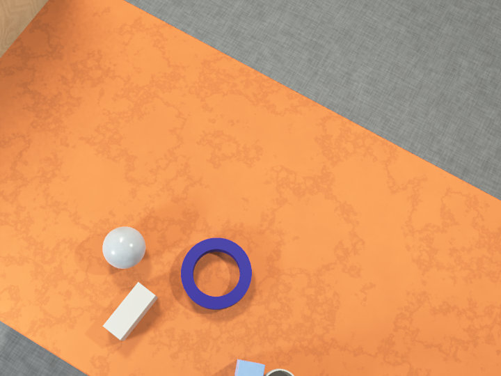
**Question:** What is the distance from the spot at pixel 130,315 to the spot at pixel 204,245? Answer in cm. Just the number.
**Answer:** 15.7

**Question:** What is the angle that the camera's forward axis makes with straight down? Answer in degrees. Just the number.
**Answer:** 18

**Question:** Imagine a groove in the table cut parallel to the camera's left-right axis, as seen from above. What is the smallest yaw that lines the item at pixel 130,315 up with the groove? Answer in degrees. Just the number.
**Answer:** 54

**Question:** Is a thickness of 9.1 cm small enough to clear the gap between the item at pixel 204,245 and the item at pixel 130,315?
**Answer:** no

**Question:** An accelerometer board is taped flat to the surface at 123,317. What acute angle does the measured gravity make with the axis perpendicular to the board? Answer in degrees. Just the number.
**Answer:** 0

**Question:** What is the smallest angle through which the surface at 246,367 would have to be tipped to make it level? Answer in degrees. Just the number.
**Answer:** 0

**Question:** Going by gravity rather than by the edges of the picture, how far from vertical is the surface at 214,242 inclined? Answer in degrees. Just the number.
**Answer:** 90

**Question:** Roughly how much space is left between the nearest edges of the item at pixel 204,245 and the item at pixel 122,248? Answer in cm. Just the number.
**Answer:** 6.2

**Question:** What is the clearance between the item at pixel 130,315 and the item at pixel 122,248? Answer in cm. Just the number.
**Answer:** 2.6

